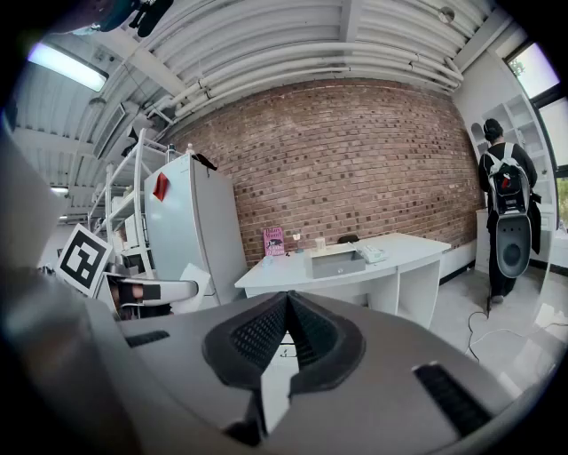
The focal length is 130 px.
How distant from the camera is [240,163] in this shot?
1.215m

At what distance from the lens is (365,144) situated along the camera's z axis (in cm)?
104.9

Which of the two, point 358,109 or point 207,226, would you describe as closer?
point 207,226

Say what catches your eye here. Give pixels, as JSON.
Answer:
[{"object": "backpack", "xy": [506, 204]}]

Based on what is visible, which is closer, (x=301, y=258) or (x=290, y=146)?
(x=301, y=258)

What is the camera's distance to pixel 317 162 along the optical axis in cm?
112.1

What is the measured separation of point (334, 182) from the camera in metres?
1.113

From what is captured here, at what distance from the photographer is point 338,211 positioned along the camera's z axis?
112.2cm

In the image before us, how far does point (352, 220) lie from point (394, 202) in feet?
1.506

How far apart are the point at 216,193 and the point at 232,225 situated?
0.294 m

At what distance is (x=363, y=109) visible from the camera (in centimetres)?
101.9

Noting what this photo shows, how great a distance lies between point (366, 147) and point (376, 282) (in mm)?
1145

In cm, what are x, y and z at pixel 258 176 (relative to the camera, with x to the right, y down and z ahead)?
(-27.2, -46.1, 119.8)

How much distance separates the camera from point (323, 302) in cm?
8.3

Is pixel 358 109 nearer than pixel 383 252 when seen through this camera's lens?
No

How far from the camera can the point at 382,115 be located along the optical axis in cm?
99.2

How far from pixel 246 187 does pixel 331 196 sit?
30.98 inches

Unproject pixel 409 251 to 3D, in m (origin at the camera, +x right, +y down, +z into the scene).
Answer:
(0.669, 0.144, 0.583)
